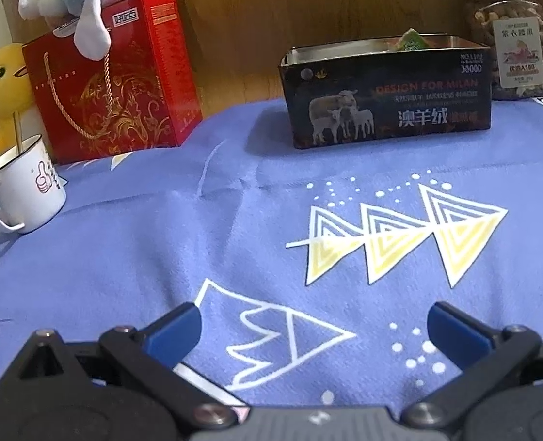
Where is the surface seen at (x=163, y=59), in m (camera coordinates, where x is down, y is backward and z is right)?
(-0.188, -0.385, -0.133)

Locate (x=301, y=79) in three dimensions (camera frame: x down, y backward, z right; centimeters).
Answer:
(-12.7, -30.7, 2.4)

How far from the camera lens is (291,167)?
310 millimetres

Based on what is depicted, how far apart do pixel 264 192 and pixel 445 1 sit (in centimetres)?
37.7

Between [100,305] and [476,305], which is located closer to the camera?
[476,305]

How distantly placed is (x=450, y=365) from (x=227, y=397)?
0.11 meters

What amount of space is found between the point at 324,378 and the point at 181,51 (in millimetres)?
431

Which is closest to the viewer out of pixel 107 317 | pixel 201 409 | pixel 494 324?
pixel 201 409

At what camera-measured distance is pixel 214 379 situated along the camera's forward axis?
166 millimetres

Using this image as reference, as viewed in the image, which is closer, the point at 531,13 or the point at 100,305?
the point at 100,305

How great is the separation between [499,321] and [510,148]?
0.19 m

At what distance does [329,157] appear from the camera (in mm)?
315

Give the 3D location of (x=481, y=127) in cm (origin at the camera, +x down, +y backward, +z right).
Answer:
(-9.4, -30.7, 20.6)

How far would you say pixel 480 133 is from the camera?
29.8 centimetres

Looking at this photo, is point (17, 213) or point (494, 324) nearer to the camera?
point (494, 324)

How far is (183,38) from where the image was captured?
0.47 metres

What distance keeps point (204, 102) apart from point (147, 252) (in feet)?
1.09

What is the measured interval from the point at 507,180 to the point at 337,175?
134 millimetres

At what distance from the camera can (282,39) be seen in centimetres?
46.0

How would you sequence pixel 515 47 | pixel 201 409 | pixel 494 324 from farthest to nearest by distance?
pixel 515 47 > pixel 494 324 > pixel 201 409

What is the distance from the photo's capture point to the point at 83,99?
40.3 cm

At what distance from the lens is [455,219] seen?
0.703ft

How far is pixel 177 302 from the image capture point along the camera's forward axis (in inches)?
8.39
